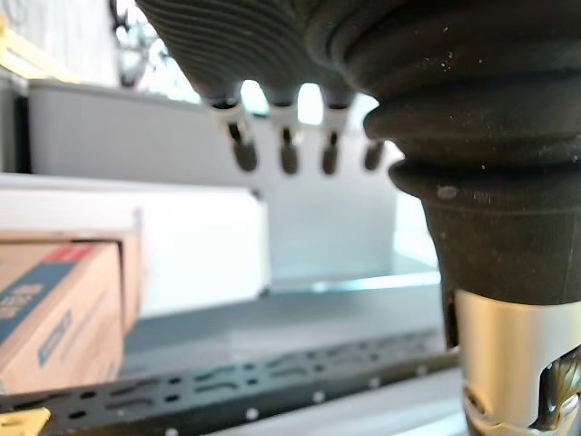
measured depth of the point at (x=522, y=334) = 11.3 centimeters
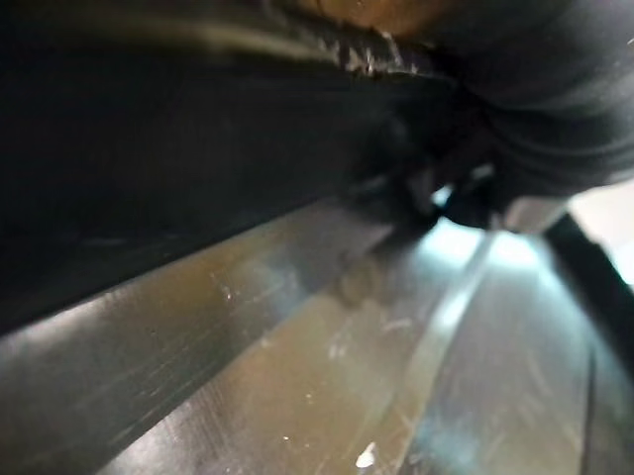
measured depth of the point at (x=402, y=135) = 8.5 centimeters
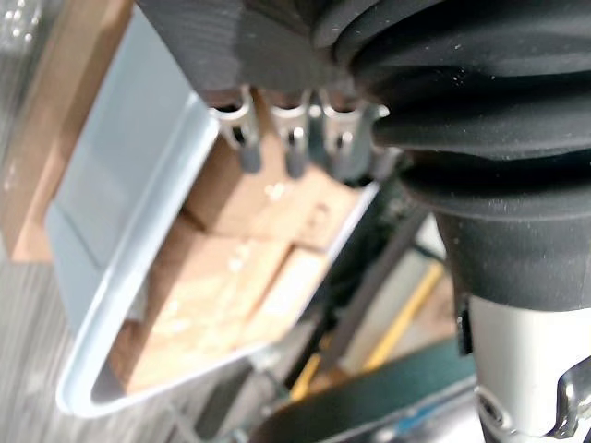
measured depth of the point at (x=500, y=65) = 5.1 centimeters
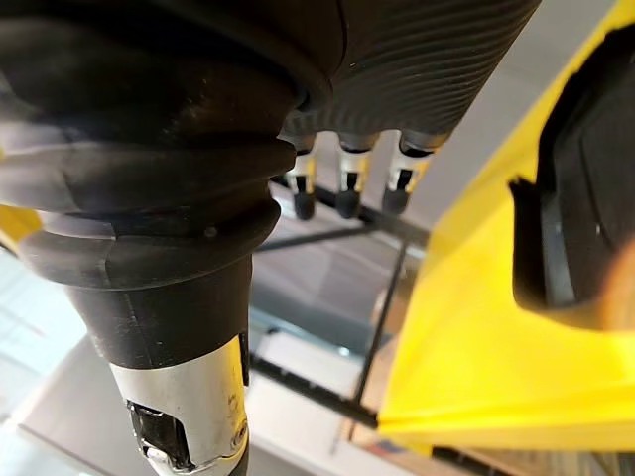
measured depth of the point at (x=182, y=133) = 4.8 centimeters
